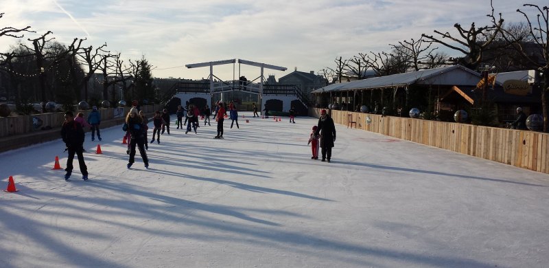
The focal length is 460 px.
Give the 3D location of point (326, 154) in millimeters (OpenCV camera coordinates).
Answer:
(1565, 604, 13602)

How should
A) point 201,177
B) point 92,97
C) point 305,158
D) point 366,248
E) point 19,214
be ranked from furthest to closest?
point 92,97 > point 305,158 > point 201,177 > point 19,214 > point 366,248

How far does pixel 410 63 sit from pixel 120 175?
2241 inches

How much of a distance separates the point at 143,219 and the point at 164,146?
10459 millimetres

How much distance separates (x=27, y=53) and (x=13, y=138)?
4374 centimetres

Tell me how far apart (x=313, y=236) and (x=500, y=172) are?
7.73 meters

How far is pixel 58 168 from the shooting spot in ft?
36.9

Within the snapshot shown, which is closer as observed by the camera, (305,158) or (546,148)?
(546,148)

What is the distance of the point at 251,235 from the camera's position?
19.3 ft

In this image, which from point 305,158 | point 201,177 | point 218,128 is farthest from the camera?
point 218,128

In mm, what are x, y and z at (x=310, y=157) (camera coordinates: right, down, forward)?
(1131, 743, 14320)

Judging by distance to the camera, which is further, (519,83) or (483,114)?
(519,83)

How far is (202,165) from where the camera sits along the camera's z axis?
39.7ft

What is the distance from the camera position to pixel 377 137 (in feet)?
74.9

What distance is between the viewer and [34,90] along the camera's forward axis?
61875 mm

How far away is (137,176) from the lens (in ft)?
33.9

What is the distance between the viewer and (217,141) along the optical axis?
761 inches

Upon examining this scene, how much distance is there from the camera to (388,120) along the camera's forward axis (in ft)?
80.1

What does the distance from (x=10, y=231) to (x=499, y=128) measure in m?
12.6

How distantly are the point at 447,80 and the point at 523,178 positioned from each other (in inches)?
693

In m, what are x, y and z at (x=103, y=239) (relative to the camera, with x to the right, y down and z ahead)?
(-2.12, 1.31, 5.65)

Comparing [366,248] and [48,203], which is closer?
[366,248]

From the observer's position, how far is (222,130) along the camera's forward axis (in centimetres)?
2050
